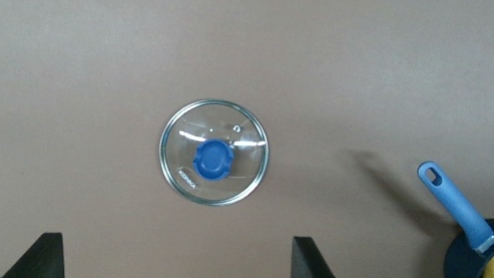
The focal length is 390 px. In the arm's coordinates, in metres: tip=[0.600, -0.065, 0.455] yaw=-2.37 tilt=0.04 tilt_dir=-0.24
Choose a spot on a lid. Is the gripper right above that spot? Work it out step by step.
Lid: at (214, 153)
Spot straight below the gripper: (203, 135)
Error right in the picture ≈ 0.018 m
Error up in the picture ≈ -0.019 m
Picture right, in the arm's axes = (cos(yaw), sin(yaw)) = (cos(-2.37), sin(-2.37)) = (-0.717, -0.697)
Picture up, in the arm's axes = (-sin(yaw), cos(yaw)) = (0.697, -0.717)
Move = error right × picture right + error up × picture up = 0.018 × (-0.717, -0.697) + (-0.019) × (0.697, -0.717) = (-0.026, 0.001) m
Target = tip + move = (0.600, -0.065) + (-0.026, 0.001) = (0.574, -0.064) m
Length of the move = √((-0.026)² + 0.001²) = 0.026 m
Lined up (within 0.02 m)? 0.026 ≥ 0.02, so no
